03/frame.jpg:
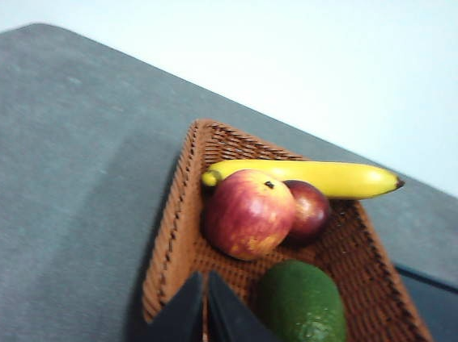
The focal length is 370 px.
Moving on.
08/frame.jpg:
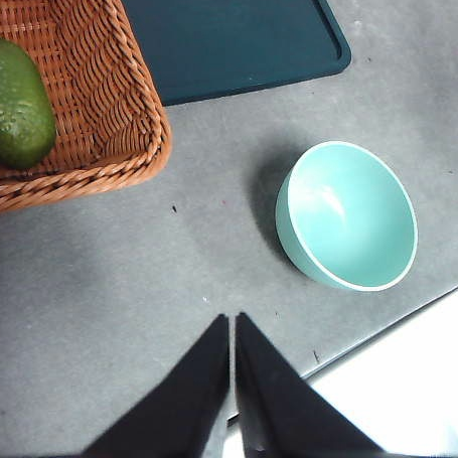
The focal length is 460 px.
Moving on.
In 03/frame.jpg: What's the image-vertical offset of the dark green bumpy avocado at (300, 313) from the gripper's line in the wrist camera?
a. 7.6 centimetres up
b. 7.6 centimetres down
b.
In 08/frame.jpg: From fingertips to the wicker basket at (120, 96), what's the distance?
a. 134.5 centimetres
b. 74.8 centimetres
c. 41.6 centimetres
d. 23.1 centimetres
d.
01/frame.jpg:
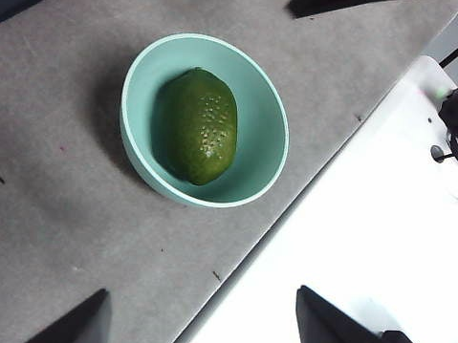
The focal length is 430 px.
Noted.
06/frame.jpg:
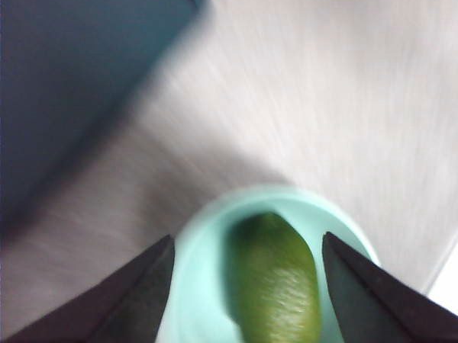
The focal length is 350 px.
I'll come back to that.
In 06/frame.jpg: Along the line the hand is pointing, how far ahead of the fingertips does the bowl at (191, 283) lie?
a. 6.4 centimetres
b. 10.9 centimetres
a.
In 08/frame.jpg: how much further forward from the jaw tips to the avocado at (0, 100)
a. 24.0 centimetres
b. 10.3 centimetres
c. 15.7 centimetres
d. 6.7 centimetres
c.
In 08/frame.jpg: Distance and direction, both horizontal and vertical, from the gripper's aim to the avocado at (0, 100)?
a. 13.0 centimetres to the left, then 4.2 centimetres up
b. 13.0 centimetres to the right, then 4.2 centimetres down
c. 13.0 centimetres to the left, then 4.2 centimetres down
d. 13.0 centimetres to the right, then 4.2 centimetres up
a.
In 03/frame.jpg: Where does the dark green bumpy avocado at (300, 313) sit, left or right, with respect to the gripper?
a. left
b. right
b.
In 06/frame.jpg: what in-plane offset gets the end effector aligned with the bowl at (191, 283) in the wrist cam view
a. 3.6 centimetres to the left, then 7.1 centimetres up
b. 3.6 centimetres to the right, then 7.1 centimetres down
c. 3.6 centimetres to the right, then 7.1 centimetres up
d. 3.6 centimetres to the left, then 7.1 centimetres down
d.
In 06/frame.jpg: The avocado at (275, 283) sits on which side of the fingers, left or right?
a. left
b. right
b.
